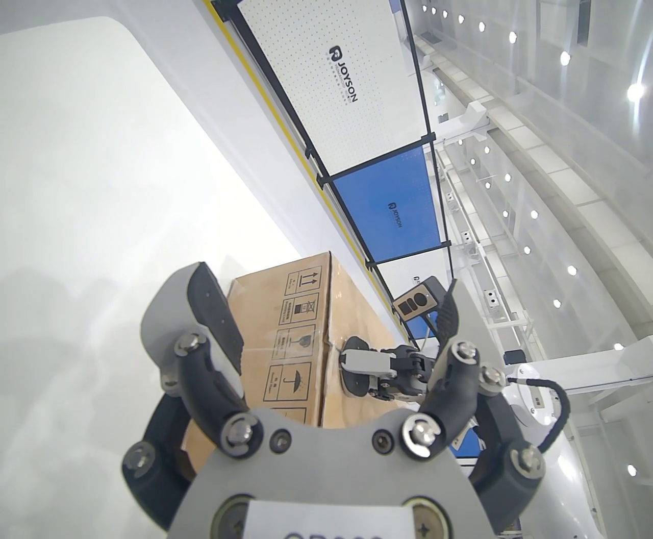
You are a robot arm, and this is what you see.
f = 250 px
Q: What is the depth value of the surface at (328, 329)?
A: 24.3 cm.
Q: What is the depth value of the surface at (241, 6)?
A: 159.6 cm.
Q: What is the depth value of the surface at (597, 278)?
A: 448.3 cm.
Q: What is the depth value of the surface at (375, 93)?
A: 202.6 cm.
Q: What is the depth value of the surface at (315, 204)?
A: 237.6 cm.
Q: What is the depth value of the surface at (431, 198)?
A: 280.2 cm.
